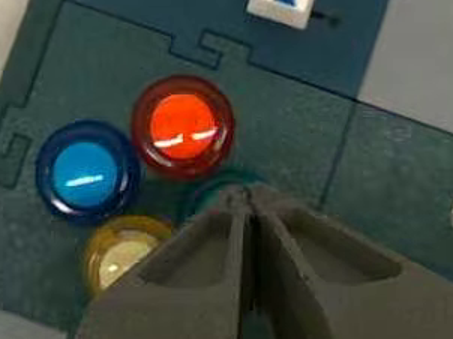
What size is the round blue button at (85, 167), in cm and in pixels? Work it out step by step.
Physical size ≈ 2.0 cm
Edge pixels: (85, 141), (85, 207)
Size in pixels = 207 - 141 = 66 px
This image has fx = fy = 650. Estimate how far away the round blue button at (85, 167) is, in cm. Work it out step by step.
Depth = focal length · physical size / size in pixels = 650 · 2.0 / 66 = 19.7 cm
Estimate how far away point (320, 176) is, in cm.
20.7
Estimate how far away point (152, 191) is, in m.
0.207
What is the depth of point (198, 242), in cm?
10.4
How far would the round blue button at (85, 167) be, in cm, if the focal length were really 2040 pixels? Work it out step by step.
Depth = focal length · physical size / size in pixels = 2040 · 2.0 / 66 = 61.8 cm
